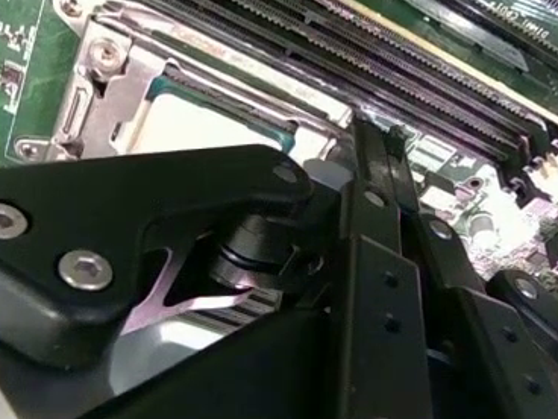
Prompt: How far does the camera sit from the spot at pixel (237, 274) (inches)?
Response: 4.4 in

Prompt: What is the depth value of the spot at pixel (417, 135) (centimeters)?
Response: 17.4 cm

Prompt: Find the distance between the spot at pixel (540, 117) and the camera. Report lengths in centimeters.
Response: 15.8 cm

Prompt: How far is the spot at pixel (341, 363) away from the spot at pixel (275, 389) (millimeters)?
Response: 9 mm

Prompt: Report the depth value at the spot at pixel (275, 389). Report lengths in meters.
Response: 0.073 m

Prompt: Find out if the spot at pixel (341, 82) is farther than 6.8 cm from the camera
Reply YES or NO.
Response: YES

